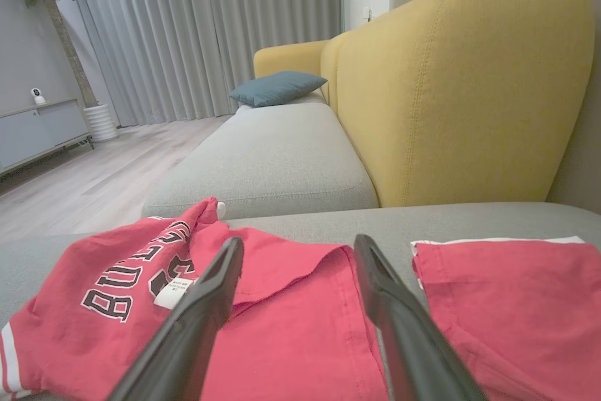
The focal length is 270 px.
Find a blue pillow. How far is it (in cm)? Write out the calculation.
Pixel: (278, 88)
Edge pixels: (236, 100), (320, 76)
Span in the image = √((320 − 236)² + (100 − 76)²) = 87 px
Real span ≈ 52.3 cm
Depth = focal length × real span / span in the image = 270 × 52.3 / 87 = 162.3 cm
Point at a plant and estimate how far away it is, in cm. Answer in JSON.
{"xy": [58, 21], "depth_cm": 247.6}
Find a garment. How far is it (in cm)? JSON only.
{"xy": [295, 348], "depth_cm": 21.8}
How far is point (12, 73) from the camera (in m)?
2.227
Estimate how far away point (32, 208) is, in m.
1.582
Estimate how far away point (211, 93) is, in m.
3.419
